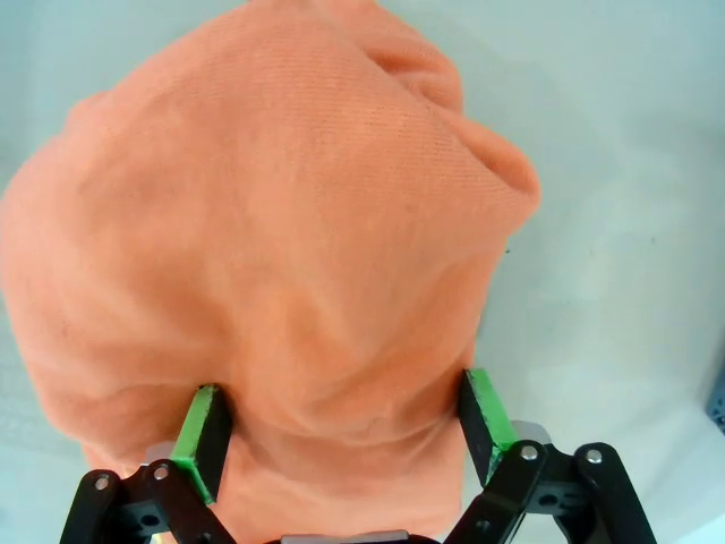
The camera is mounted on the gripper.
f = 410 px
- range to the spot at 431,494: 15 cm
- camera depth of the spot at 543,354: 19 cm
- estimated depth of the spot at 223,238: 10 cm
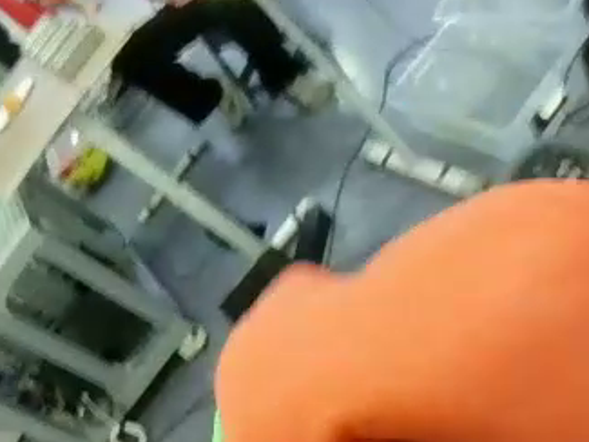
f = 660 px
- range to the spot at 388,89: 231 cm
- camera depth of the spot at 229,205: 254 cm
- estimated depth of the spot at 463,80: 200 cm
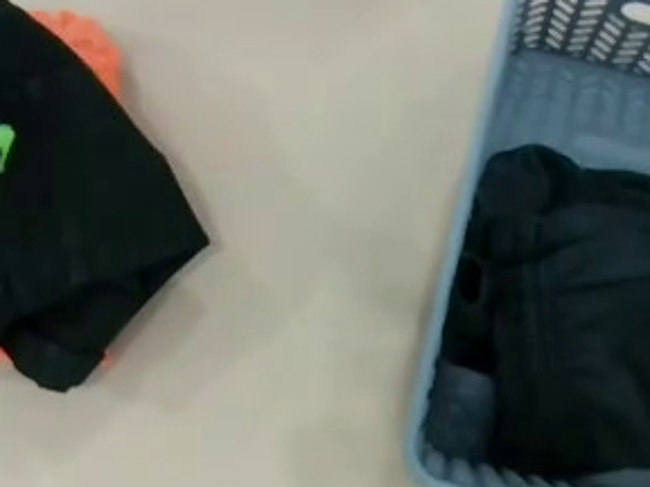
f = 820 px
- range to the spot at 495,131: 53 cm
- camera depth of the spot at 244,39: 57 cm
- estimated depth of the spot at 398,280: 53 cm
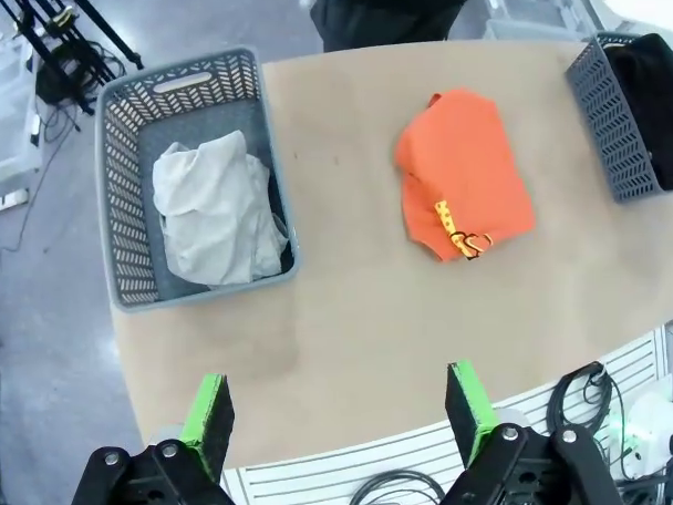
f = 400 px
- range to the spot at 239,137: 47 cm
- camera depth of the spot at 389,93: 59 cm
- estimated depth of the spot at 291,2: 158 cm
